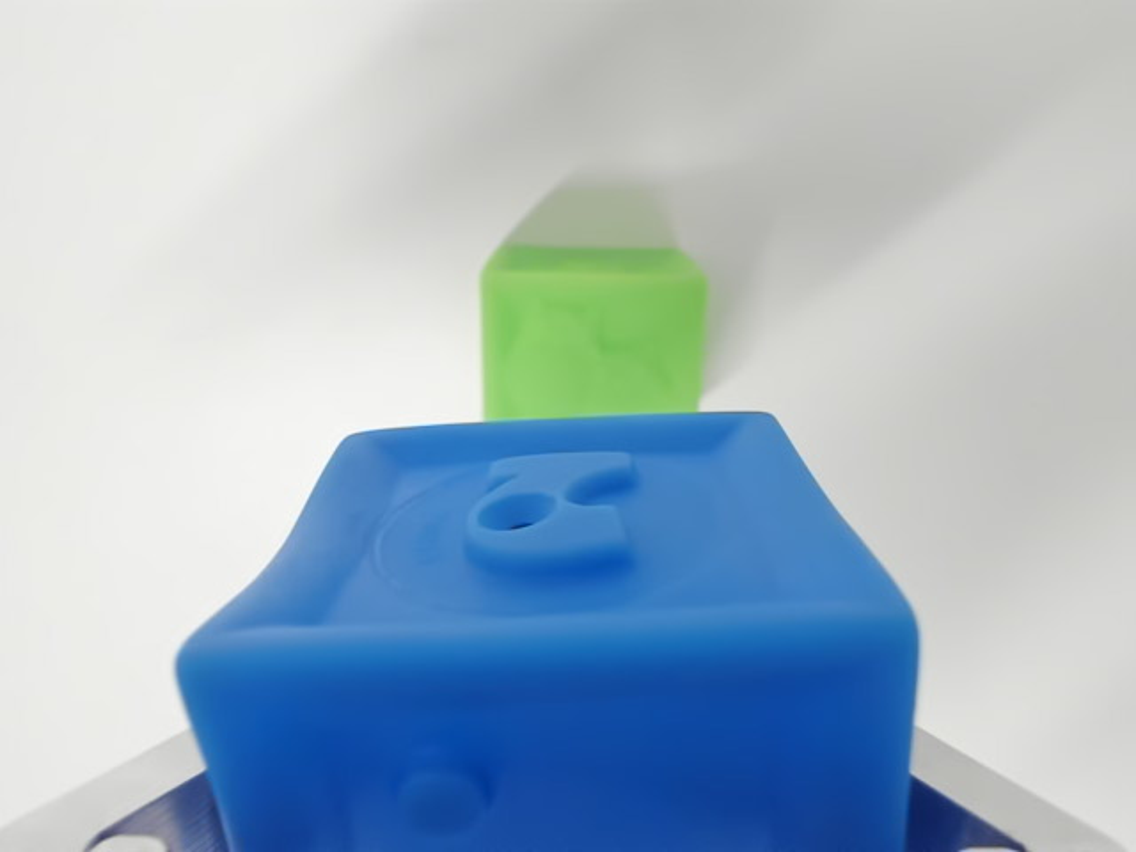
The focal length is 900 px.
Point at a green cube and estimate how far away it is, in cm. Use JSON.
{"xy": [590, 329], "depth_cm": 21.8}
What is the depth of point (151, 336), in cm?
27.3
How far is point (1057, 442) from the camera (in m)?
0.28
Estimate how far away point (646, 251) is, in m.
0.26
